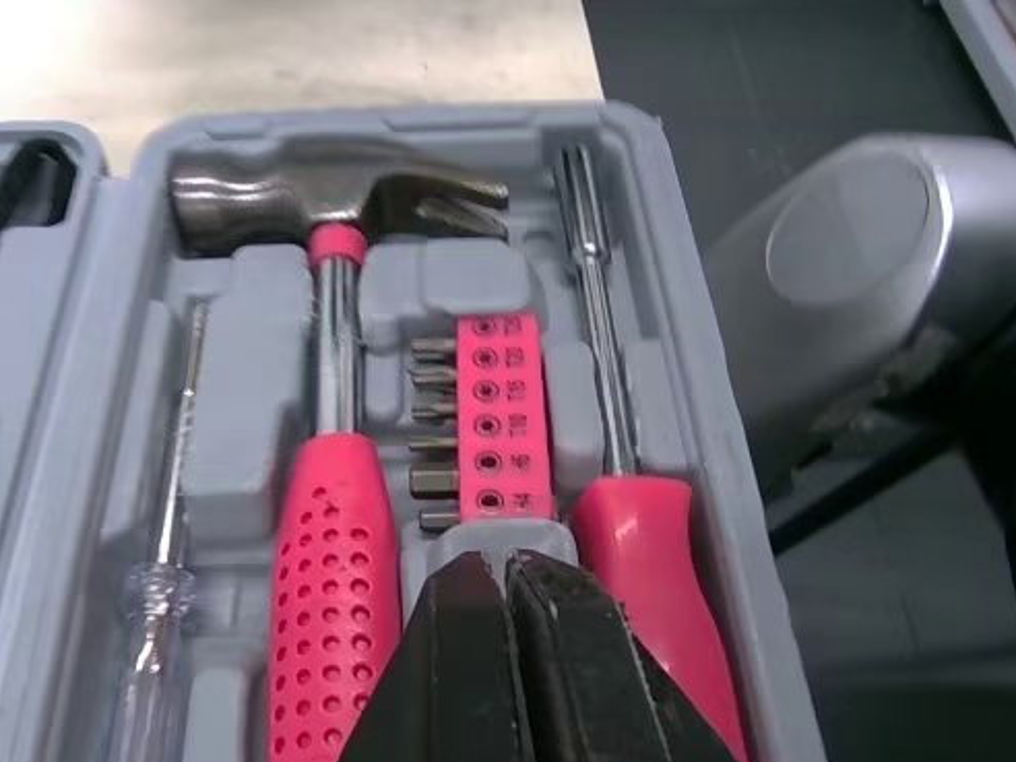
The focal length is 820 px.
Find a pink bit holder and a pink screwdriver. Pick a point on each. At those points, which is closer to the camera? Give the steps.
Pink bit holder: pixel (478, 416), depth ~ 15.1 cm
Pink screwdriver: pixel (655, 601), depth ~ 12.9 cm
Comparison: 12.9 < 15.1
Closer: pink screwdriver
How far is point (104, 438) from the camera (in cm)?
14.4
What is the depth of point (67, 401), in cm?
15.0
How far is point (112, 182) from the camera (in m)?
0.180
